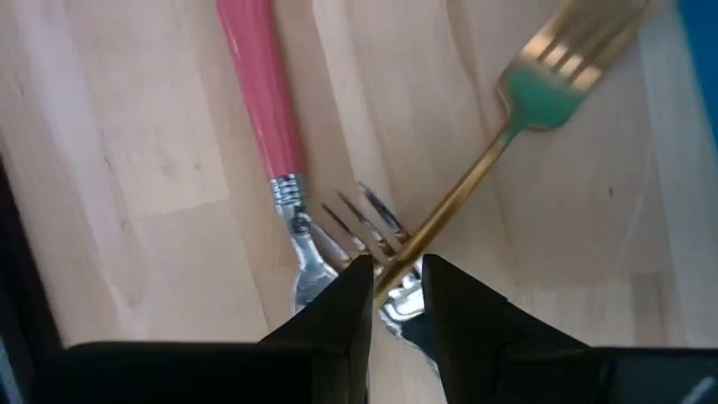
Suppose a grasp at the current spot misses the red-handled fork at (264, 102). Seen from the camera, which side of the red-handled fork at (264, 102) did the empty grasp land on, left or right? Answer: right
If I put my fingers on the left side of the gold fork at (482, 158), from the camera's view, are they between the gold fork at (482, 158) and the red-handled fork at (264, 102)? Answer: yes
